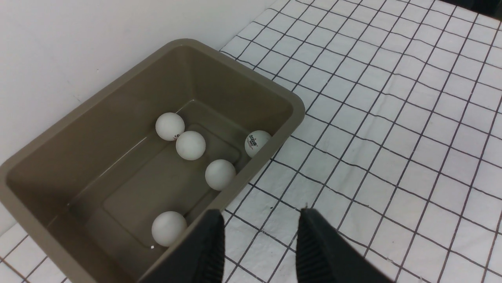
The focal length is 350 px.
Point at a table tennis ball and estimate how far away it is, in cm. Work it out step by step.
Location: (170, 222)
Edge pixels: (155, 240), (180, 213)
Span in the image = √((180 - 155)² + (240 - 213)²) = 37 px
Actual span ≈ 4.2 cm
Distance = focal length · actual span / span in the image = 350 · 4.2 / 37 = 39.7 cm
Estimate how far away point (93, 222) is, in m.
0.447
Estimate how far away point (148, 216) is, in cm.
44.9
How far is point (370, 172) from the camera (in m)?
0.473
